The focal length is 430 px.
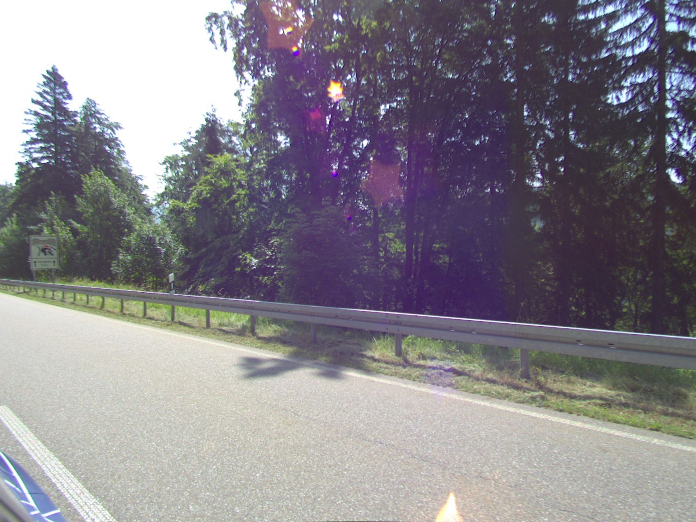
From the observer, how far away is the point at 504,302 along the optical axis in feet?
72.6

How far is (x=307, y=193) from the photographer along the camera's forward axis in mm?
25693

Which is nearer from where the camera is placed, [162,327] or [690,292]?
[162,327]

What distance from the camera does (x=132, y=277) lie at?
34.8m

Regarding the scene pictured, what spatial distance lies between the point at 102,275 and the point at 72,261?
159 inches

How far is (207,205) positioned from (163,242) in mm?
7736

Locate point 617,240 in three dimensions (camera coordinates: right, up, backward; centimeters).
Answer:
(1482, 110, -2338)

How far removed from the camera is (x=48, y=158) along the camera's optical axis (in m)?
56.0

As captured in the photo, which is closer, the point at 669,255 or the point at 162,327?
the point at 162,327

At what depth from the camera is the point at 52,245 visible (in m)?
30.0

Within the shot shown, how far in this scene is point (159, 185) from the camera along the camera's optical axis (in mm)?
71325

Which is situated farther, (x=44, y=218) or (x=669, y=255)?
(x=44, y=218)

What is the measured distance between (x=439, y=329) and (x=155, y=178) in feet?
207

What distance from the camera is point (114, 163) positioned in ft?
205

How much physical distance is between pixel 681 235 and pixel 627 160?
5.13 m

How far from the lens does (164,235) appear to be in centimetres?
3696

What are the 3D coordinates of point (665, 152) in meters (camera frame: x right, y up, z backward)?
(15.98, 5.31, -21.36)

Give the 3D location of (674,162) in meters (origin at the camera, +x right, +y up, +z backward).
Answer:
(16.86, 4.91, -21.86)

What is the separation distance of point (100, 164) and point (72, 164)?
320 centimetres

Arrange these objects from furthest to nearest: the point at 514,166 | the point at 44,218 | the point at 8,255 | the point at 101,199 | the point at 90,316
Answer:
the point at 8,255, the point at 44,218, the point at 101,199, the point at 514,166, the point at 90,316

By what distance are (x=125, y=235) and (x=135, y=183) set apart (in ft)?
116

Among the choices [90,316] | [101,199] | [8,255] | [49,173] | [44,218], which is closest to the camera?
[90,316]

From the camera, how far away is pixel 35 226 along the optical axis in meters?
47.9
